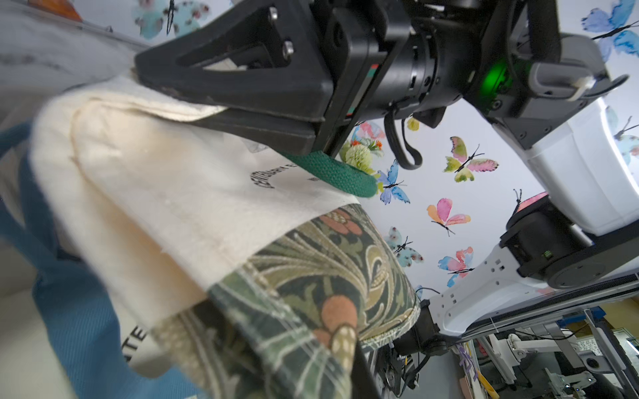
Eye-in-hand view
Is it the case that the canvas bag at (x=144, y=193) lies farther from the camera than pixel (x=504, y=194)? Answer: No.
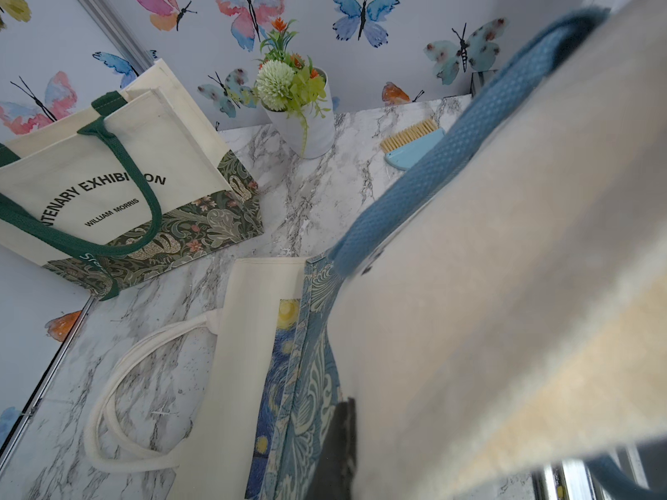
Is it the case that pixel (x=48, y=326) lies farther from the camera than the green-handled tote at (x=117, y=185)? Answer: Yes.
